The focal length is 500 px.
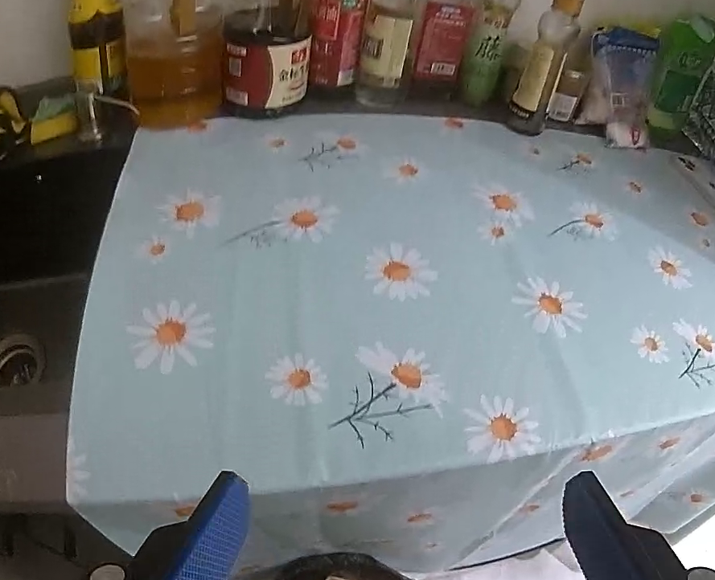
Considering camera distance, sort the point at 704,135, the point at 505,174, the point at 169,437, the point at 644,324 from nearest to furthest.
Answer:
the point at 169,437 → the point at 644,324 → the point at 505,174 → the point at 704,135

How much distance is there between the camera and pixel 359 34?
52.7 centimetres

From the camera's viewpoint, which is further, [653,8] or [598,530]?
[653,8]

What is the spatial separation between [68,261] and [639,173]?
2.550ft

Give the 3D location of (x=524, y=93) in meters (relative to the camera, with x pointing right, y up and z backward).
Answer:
(0.198, 0.248, -0.556)

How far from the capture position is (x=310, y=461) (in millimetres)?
293

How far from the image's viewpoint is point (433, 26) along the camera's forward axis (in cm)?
53.3

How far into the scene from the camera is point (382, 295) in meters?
0.387

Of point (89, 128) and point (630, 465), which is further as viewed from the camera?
point (89, 128)

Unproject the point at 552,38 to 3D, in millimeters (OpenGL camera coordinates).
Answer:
(218, 305, -501)

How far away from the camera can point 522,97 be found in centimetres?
56.1

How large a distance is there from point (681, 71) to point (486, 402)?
655 millimetres

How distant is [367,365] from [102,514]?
8.34 inches

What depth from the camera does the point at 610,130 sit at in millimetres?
612

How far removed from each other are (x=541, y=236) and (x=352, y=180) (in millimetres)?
192

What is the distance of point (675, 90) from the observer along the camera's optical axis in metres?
0.626

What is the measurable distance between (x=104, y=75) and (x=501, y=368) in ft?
1.737

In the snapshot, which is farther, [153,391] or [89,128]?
[89,128]

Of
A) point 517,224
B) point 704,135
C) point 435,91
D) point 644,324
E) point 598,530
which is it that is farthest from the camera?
point 704,135

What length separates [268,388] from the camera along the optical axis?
324 millimetres

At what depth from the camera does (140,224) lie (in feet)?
1.362

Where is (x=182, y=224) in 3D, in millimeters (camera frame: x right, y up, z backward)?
(-155, 60, -420)

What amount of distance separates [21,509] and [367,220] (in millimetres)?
366
